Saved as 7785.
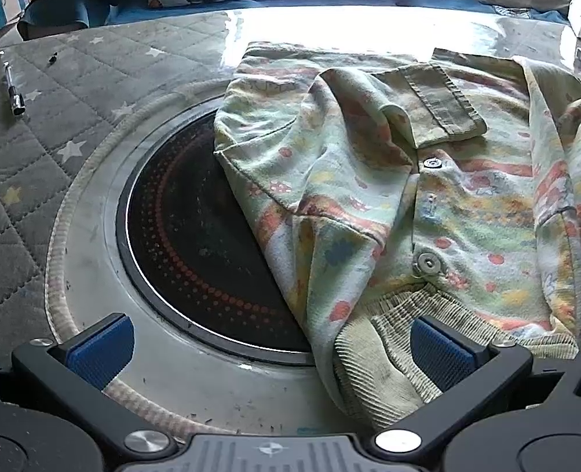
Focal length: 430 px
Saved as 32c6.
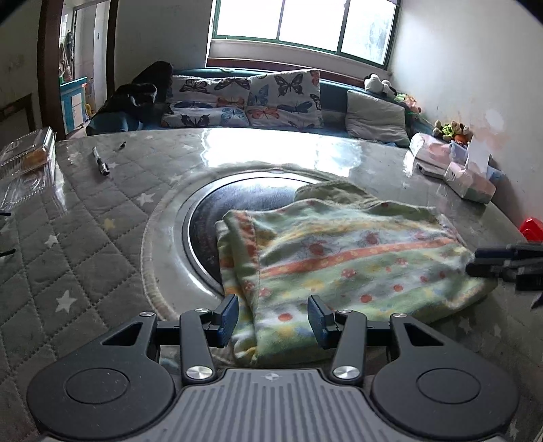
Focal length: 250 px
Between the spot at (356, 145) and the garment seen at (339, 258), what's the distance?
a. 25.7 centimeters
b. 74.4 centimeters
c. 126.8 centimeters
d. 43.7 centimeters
d.
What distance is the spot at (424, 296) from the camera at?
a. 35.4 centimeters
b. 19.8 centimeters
b.
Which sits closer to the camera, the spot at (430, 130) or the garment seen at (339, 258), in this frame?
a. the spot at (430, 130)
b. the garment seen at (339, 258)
b.
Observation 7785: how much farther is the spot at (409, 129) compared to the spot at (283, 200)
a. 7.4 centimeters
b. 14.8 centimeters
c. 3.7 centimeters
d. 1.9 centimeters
c.
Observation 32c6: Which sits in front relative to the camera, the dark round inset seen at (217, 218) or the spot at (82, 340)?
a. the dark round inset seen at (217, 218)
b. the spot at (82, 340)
b.
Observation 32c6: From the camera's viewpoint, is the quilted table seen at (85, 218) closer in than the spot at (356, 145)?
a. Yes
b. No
a.
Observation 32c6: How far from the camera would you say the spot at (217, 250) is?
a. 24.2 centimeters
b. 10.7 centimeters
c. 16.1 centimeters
a.
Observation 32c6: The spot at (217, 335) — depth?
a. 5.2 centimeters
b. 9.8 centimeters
b.
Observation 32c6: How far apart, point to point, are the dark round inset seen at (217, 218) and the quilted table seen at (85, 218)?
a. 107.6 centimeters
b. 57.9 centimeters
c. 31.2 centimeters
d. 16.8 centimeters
d.
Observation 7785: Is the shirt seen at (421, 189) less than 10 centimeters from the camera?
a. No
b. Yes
a.
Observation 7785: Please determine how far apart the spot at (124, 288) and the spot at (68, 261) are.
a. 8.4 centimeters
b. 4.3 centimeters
b.
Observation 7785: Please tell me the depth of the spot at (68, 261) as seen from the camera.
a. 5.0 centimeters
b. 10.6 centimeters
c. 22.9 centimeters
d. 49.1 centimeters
c.
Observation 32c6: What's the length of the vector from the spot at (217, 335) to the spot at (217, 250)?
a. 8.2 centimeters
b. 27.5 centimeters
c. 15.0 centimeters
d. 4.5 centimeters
c.
